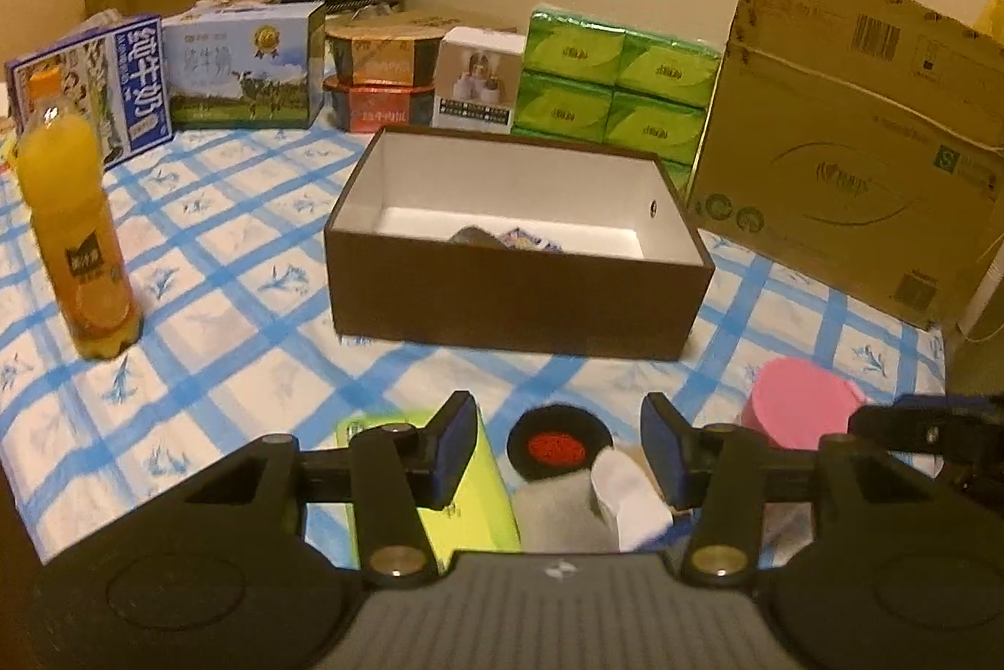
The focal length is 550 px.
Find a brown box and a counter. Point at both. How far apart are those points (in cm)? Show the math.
Brown box: pixel (515, 304), depth ≈ 48.0 cm
Counter: pixel (229, 311), depth ≈ 48.3 cm
Gap across the image ≈ 29.6 cm
Depth gap = 48.3 − 48.0 = 0.3 cm
Total distance = √(gap across the image² + depth gap²) = √(29.6² + 0.3²) = 29.6 cm
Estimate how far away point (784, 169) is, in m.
0.67
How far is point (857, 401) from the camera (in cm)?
33.9
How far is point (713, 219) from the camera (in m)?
0.76
